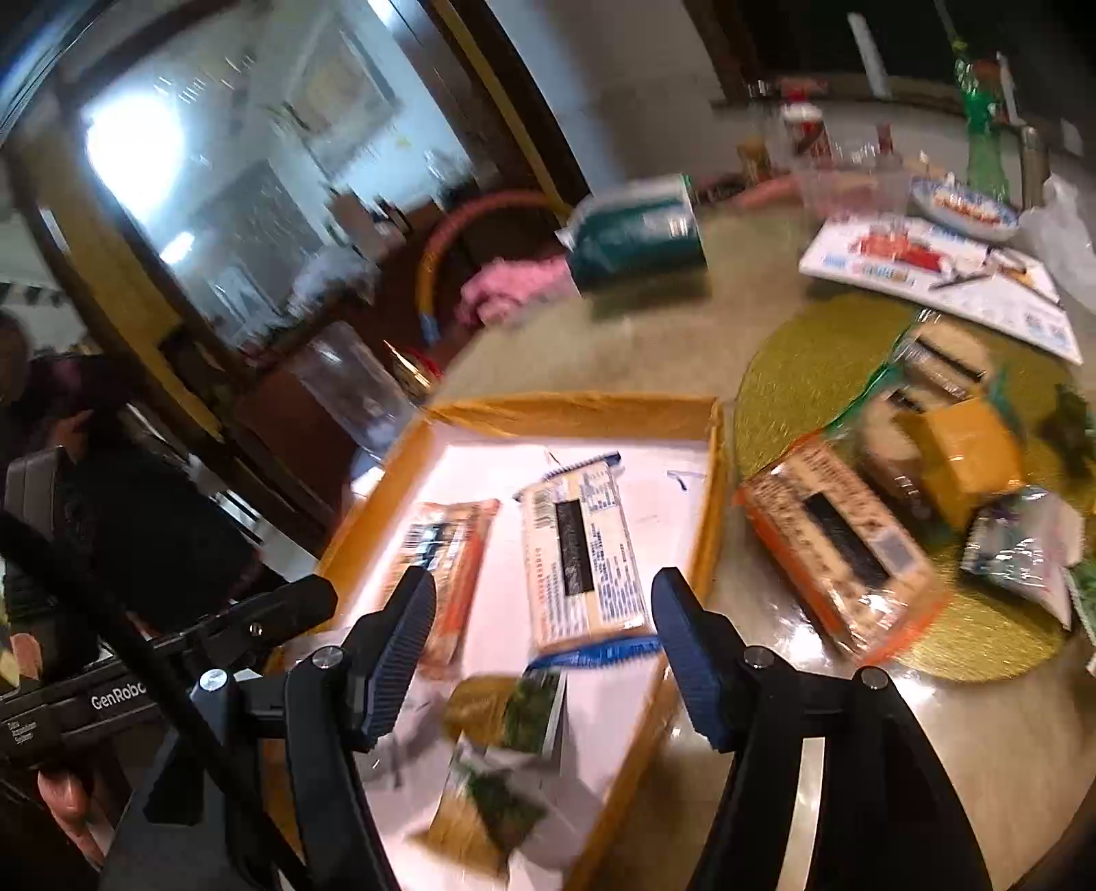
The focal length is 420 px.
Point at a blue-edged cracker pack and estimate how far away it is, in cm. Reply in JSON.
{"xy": [582, 562], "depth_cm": 19.9}
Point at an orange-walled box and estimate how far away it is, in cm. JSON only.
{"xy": [575, 411], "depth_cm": 26.1}
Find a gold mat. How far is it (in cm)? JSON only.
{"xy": [808, 370], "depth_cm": 24.9}
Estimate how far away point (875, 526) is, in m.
0.14
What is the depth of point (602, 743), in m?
0.15
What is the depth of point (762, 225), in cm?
43.8
